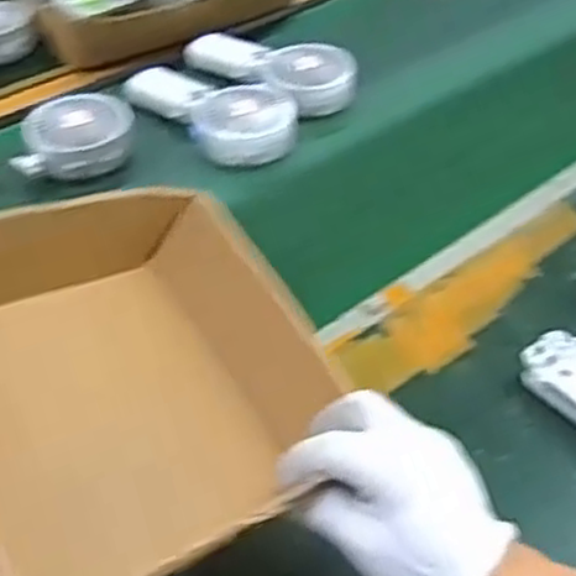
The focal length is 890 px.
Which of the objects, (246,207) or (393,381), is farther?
(246,207)

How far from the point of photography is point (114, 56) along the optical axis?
3.178 ft

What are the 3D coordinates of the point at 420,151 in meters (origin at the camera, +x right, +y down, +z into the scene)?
(0.153, -0.157, 1.009)

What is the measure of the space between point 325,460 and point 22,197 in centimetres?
45.3

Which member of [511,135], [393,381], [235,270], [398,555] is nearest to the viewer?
[398,555]

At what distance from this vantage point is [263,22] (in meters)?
1.043

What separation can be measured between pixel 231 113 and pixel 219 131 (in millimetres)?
21

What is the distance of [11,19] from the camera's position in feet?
3.038

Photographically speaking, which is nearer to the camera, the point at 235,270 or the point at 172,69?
the point at 235,270

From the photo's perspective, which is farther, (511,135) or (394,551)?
(511,135)

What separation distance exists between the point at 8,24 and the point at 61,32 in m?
0.054

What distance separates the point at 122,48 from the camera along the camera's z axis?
38.27 inches

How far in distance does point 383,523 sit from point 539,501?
0.192 m

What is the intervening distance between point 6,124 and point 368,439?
51.2 cm

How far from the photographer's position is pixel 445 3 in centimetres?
112.1

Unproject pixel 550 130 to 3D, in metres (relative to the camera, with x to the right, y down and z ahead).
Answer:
(0.315, -0.189, 1.037)

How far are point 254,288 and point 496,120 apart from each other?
60.8cm

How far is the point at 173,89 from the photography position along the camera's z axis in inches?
34.40

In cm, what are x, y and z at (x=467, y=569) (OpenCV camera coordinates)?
(8.6, 13.4, 43.3)

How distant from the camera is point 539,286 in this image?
702 mm

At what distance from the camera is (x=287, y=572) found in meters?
0.535

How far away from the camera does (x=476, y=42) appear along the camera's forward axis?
1155mm

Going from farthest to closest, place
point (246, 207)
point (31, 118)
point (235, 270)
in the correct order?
point (246, 207) → point (31, 118) → point (235, 270)
